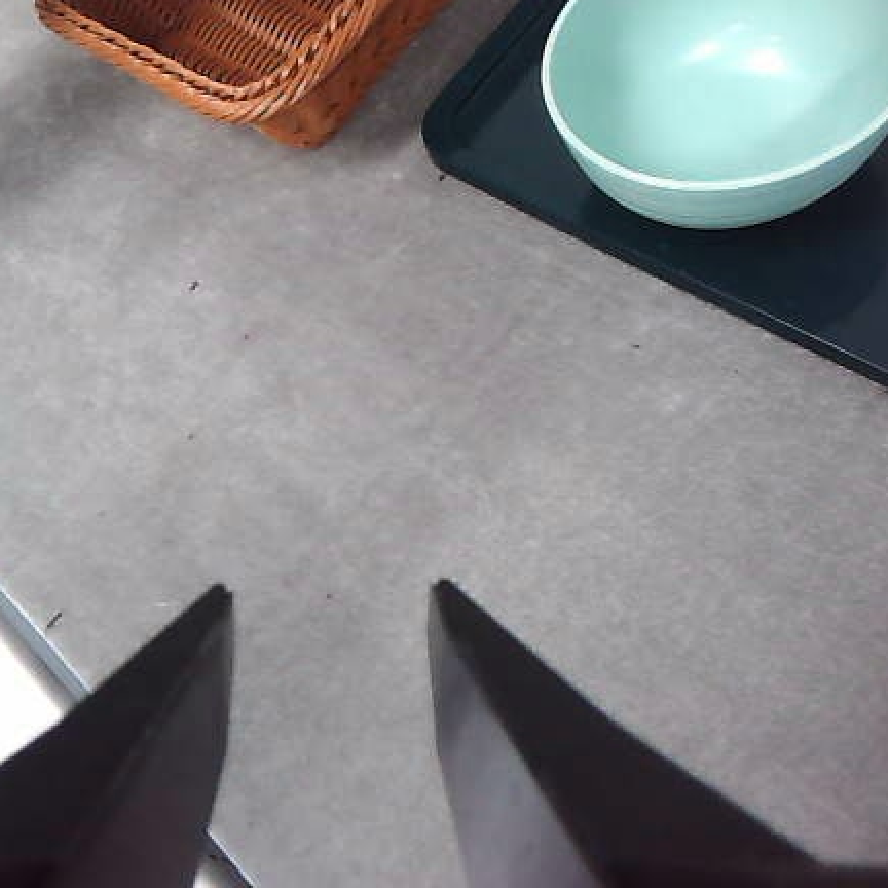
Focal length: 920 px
pre-approach end effector alignment for the teal bowl at (736,60): Right 16 centimetres, up 6 centimetres
forward reach from the fingertips to the teal bowl at (736,60): 28 centimetres
sideways offset of the tray at (860,276) from fingertips: Right 18 centimetres
